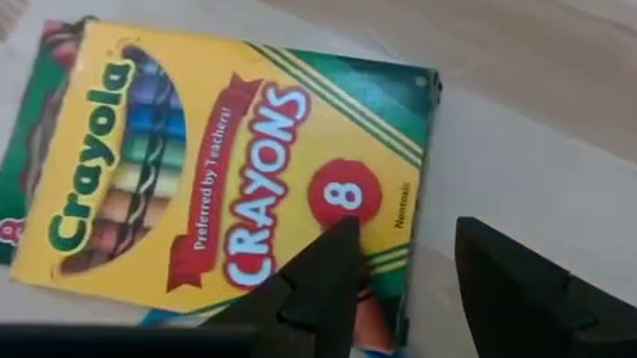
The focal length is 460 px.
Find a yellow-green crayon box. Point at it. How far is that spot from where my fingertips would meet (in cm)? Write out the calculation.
Where the fingertips would meet: at (411, 234), depth ≈ 10.9 cm
Yellow-green crayon box: at (232, 141), depth ≈ 11.7 cm
Ahead = object depth - fingertip depth = 11.7 - 10.9 = 0.8 cm
Right of the fingertips ≈ -4.5 cm
Down from the fingertips ≈ -2.2 cm
Distance = sqrt(ahead^2 + right^2 + down^2) = sqrt(0.8^2 + (-4.5)^2 + (-2.2)^2) = 5.1 cm
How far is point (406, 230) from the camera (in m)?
0.113
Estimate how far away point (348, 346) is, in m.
0.088
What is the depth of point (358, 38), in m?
0.132
